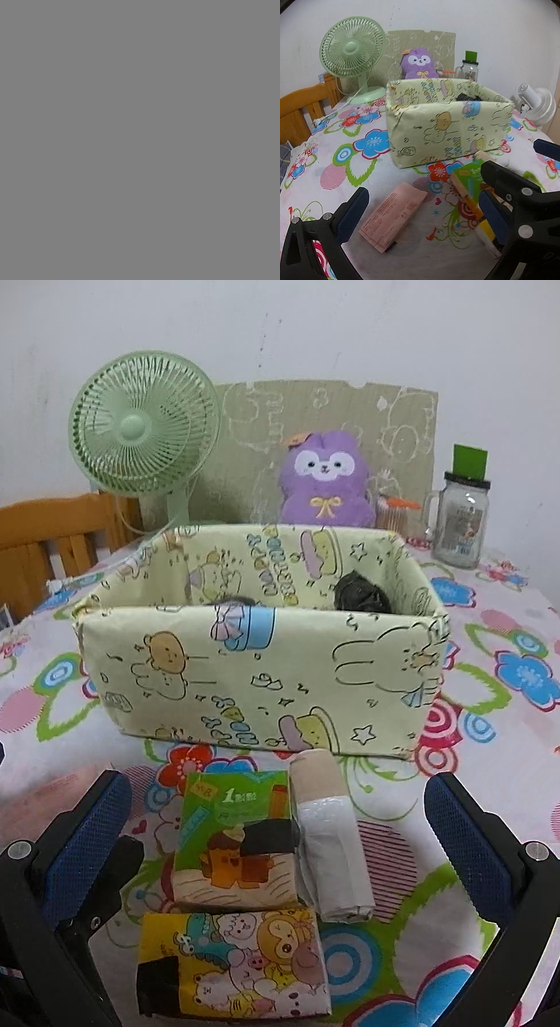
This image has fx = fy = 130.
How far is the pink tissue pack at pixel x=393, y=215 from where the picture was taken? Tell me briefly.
Depth: 12.9 cm.
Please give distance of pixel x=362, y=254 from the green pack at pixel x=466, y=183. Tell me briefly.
15.1 cm
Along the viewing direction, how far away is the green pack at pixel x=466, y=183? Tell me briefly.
About 14.5 cm from the camera.
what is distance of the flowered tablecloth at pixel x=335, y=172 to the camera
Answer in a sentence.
It's roughly 18.9 cm from the lens.
